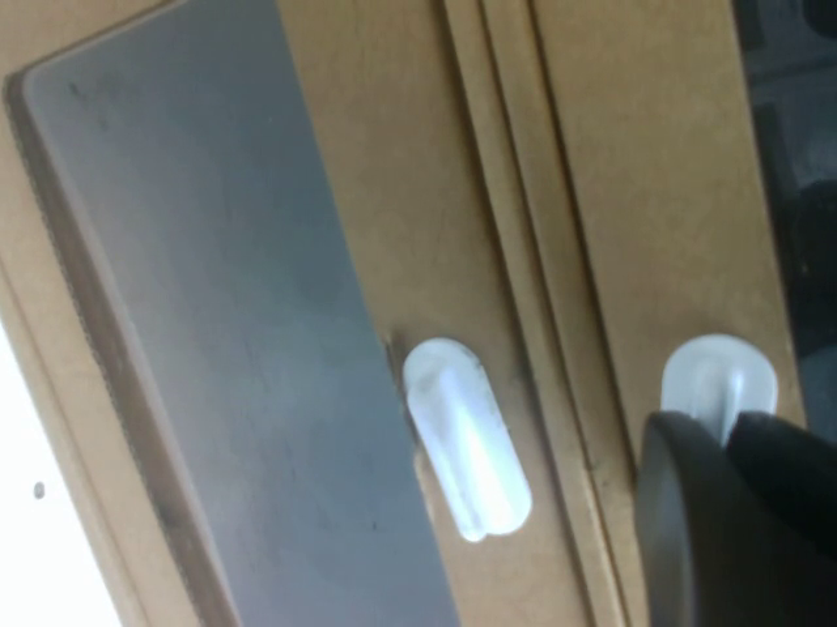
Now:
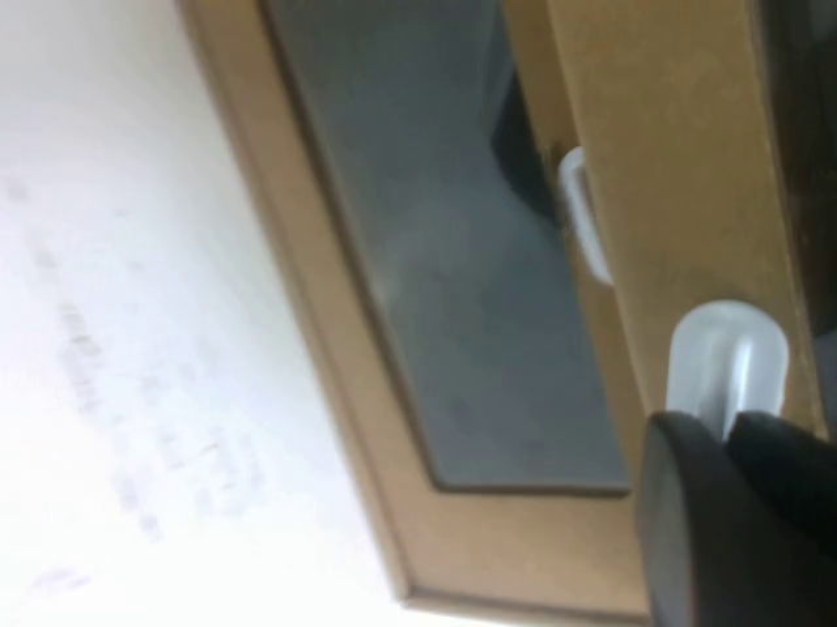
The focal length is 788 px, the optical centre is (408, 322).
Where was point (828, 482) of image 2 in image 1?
on the gripper
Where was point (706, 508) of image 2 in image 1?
on the gripper
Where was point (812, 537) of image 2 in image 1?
on the gripper
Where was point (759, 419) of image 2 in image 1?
on the gripper
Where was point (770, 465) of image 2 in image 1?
on the gripper
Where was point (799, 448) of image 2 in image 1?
on the gripper
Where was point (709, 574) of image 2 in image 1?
on the gripper
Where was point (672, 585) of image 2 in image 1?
on the gripper
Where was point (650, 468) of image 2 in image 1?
on the gripper
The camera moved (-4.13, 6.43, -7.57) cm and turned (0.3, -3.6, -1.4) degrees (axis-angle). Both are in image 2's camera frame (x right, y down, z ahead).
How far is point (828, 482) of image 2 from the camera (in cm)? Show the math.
Same point in image 1: it moves with the camera, so can't triangulate
Estimated depth ≈ 9.1 cm
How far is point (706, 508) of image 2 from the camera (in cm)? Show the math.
Same point in image 1: it moves with the camera, so can't triangulate
Estimated depth ≈ 8.6 cm
